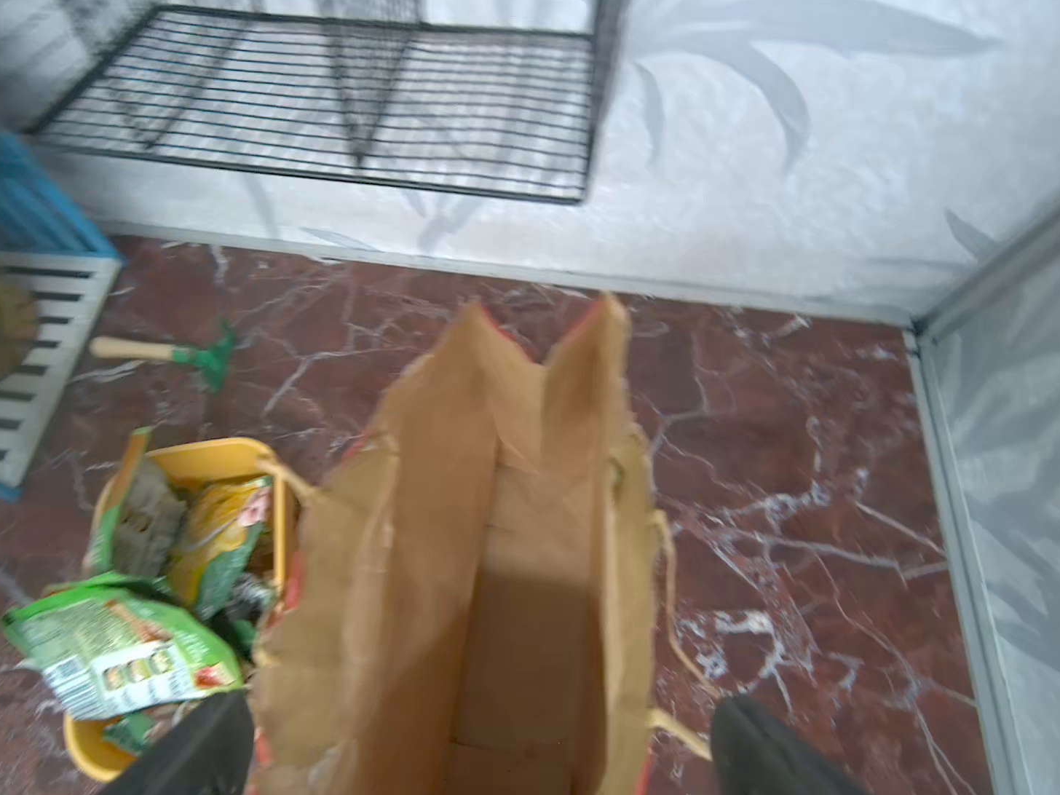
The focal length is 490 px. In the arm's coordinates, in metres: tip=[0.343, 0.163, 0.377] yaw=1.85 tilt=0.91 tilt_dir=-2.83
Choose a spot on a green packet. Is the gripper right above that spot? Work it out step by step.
Green packet: pixel (121, 649)
Going straight down, the gripper lands at: (498, 689)
Gap right in the picture ≈ -0.284 m
Gap up in the picture ≈ 0.024 m
Picture right, in the arm's axes = (cos(yaw), sin(yaw)) = (cos(1.85), sin(1.85)) = (-0.276, 0.961)
Picture up, in the arm's axes = (-sin(yaw), cos(yaw)) = (-0.961, -0.276)
Move = gap right * picture right + gap up * picture up = -0.284 * (-0.276, 0.961) + 0.024 * (-0.961, -0.276) = (0.055, -0.280) m
Goal = tip + move = (0.343, 0.163) + (0.055, -0.280) = (0.398, -0.117) m
Distance to move = sqrt(0.055^2 + (-0.280)^2) = 0.285 m
Lined up (within 0.02 m)? 0.285 >= 0.02, so no
